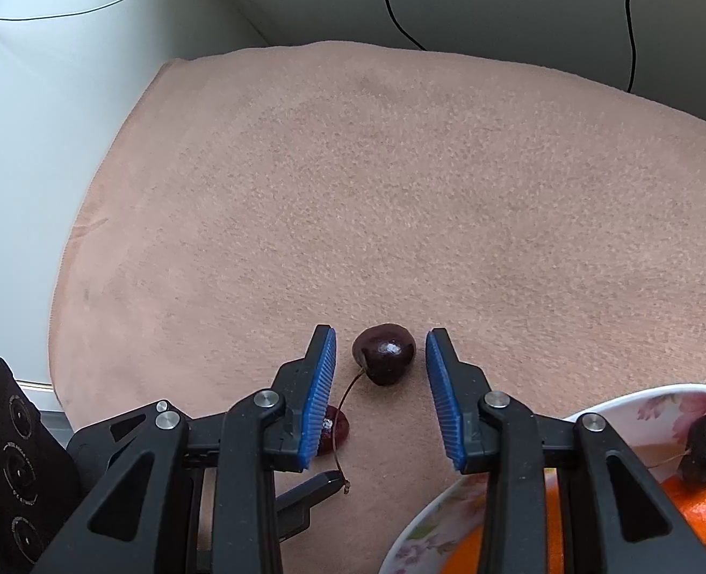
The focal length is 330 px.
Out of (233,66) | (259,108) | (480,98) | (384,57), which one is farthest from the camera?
(233,66)

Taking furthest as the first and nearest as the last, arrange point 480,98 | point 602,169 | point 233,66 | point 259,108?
point 233,66 > point 259,108 > point 480,98 > point 602,169

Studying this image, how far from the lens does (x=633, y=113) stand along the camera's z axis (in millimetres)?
104

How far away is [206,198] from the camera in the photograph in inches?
8.13

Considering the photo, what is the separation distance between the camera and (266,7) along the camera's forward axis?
0.32 meters

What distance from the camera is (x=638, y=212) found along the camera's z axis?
0.10 metres

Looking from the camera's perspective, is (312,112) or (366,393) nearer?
(366,393)

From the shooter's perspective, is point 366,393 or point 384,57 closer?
point 366,393

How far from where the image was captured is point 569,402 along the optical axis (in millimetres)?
105

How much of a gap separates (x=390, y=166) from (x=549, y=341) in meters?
0.11

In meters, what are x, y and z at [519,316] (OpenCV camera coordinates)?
(0.066, 0.013, 0.120)

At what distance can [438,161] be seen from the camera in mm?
145

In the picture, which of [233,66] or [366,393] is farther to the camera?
[233,66]

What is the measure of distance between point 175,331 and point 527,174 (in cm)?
22.3

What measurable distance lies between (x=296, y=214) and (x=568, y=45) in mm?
285

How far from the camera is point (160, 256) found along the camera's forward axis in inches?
8.60

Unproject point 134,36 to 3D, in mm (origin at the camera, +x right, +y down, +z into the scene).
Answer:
(-286, -299, 254)

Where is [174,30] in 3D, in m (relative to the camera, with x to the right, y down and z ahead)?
(-0.251, -0.330, 0.295)

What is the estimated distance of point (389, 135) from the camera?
157 millimetres

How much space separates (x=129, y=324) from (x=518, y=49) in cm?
43.0

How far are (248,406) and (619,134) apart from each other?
0.19 m

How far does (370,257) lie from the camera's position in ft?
0.49

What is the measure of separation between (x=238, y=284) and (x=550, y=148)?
177 mm
